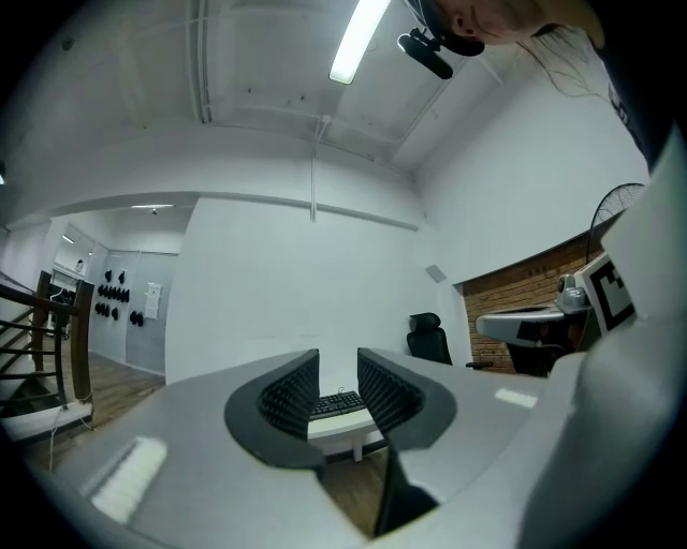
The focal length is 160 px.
1. nearer the camera? the spot at pixel column 242, row 178 or the keyboard near column 339, row 403
keyboard near column 339, row 403
2. How far off is the spot at pixel column 484, row 208 from whoever took this picture? Report lengths in inches. Roughly is fine.
48
3. How far into the scene is the spot at pixel column 469, row 318, counting from the camera? Report lengths in inches. Roughly is fine.
56
4. I'd like the distance from the camera to the spot at pixel column 306, row 173. Report lengths in inches. Roughly is fine.
57
5. What's the distance from my viewpoint to the spot at pixel column 247, row 351? Report lengths in inches. Roughly is fine.
35
